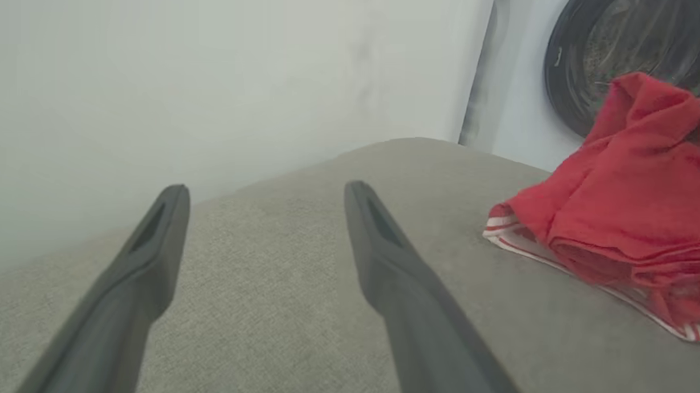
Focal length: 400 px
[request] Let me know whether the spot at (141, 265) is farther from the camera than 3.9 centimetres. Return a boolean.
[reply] true
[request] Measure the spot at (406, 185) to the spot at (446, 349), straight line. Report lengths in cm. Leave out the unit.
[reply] 40.9
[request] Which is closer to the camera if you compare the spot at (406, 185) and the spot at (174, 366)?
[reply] spot at (174, 366)
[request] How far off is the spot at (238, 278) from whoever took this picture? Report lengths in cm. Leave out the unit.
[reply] 28.7
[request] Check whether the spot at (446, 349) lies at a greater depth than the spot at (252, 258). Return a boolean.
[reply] false
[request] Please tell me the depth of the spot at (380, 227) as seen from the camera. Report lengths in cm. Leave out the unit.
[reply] 8.9
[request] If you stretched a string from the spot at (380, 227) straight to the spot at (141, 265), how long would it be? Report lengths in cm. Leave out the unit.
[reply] 5.1
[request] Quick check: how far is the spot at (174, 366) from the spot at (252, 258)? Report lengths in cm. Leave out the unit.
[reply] 10.9
